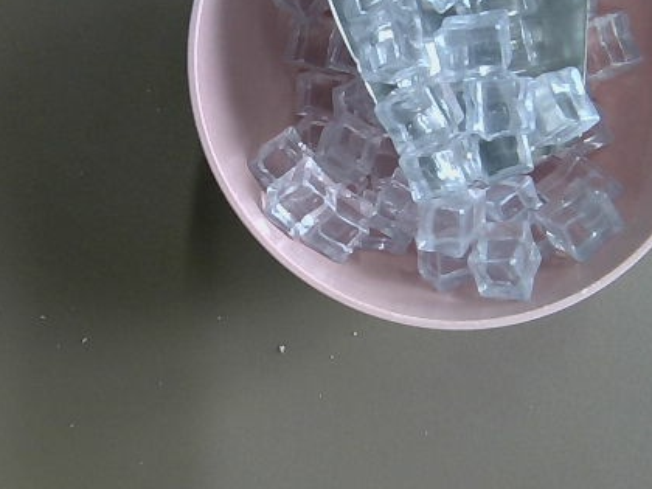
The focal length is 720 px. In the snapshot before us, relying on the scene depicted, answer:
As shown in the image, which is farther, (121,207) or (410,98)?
(121,207)

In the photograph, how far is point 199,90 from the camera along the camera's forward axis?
25.8 cm

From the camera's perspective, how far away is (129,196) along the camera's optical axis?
1.158 feet

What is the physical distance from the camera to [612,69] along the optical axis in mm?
309

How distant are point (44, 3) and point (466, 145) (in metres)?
0.221

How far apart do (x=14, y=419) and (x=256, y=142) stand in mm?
186

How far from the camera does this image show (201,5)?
0.254 m

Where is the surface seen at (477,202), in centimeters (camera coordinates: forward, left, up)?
(28.5, -5.9, 1.7)

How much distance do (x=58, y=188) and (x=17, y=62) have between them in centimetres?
6.5

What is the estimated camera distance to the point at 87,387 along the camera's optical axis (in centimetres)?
35.7

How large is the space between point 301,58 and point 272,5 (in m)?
0.027

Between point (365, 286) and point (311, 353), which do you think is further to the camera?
point (311, 353)

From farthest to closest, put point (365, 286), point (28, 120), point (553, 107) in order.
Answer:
point (28, 120), point (365, 286), point (553, 107)

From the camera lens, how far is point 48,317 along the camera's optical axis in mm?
354

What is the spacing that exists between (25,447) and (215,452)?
94 millimetres

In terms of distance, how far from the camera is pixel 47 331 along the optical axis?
35.4cm

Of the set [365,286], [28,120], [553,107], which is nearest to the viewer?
[553,107]

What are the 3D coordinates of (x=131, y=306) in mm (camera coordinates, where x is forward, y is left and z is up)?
(356, 97, -31)

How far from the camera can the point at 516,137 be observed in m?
0.276

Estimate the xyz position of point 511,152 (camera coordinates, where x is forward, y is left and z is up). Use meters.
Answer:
(0.282, -0.072, 0.036)

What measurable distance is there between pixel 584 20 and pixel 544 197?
7.1cm

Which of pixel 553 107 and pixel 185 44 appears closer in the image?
pixel 553 107

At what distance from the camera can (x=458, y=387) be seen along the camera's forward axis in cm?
36.8
